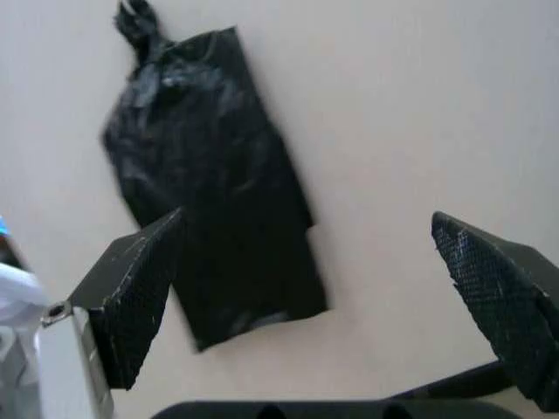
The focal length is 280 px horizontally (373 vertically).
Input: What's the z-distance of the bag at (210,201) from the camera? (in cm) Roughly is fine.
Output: ~52 cm
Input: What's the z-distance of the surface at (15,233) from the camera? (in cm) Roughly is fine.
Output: ~66 cm
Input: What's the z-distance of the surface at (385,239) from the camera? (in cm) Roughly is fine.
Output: ~52 cm
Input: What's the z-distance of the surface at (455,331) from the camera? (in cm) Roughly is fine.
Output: ~54 cm
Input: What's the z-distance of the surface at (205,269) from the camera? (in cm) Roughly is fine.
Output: ~56 cm
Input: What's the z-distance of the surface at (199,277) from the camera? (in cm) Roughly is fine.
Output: ~57 cm
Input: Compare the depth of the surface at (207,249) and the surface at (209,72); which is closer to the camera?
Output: the surface at (209,72)
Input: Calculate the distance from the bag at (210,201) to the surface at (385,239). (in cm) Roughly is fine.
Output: ~33 cm
